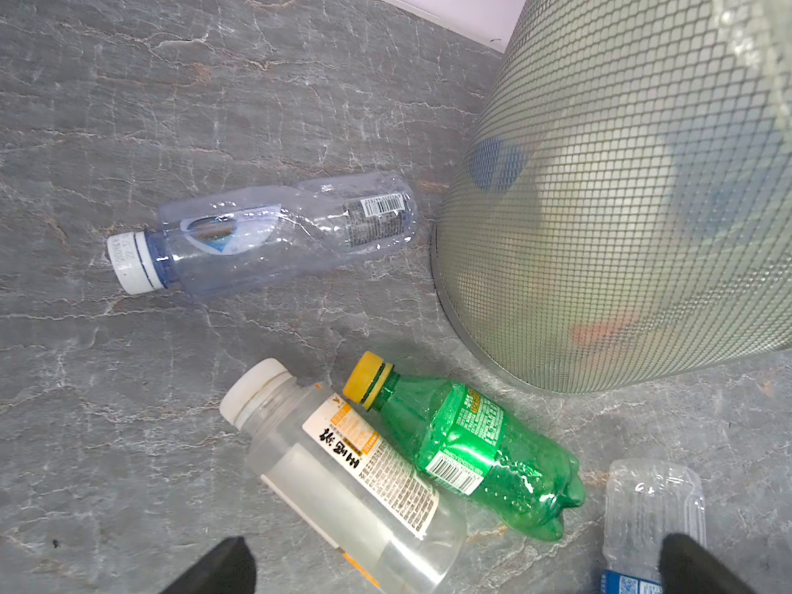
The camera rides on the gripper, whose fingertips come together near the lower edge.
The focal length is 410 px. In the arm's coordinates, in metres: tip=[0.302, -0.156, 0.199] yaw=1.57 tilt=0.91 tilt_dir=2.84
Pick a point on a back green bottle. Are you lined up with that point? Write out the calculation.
Back green bottle: pixel (466, 442)
Going straight down, the gripper lands at: (349, 535)
Error right in the picture ≈ 0.062 m
Error up in the picture ≈ 0.045 m
Picture right, in the arm's axes = (cos(yaw), sin(yaw)) = (cos(1.57), sin(1.57)) = (0.001, 1.000)
Picture up, in the arm's axes = (-sin(yaw), cos(yaw)) = (-1.000, 0.001)
Move = error right × picture right + error up × picture up = 0.062 × (0.001, 1.000) + 0.045 × (-1.000, 0.001) = (-0.045, 0.062) m
New position = tip + move = (0.302, -0.156) + (-0.045, 0.062) = (0.257, -0.094) m
Distance to move = √((-0.045)² + 0.062²) = 0.077 m
Lined up (within 0.02 m)? 0.077 ≥ 0.02, so no
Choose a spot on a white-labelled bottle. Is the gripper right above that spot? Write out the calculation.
White-labelled bottle: pixel (332, 467)
Going straight down, the gripper lands at: (349, 535)
Error right in the picture ≈ -0.012 m
Error up in the picture ≈ 0.031 m
Picture right, in the arm's axes = (cos(yaw), sin(yaw)) = (cos(1.57), sin(1.57)) = (0.001, 1.000)
Picture up, in the arm's axes = (-sin(yaw), cos(yaw)) = (-1.000, 0.001)
Move = error right × picture right + error up × picture up = -0.012 × (0.001, 1.000) + 0.031 × (-1.000, 0.001) = (-0.031, -0.012) m
New position = tip + move = (0.302, -0.156) + (-0.031, -0.012) = (0.271, -0.168) m
Distance to move = √((-0.031)² + (-0.012)²) = 0.033 m
Lined up (within 0.02 m)? 0.033 ≥ 0.02, so no
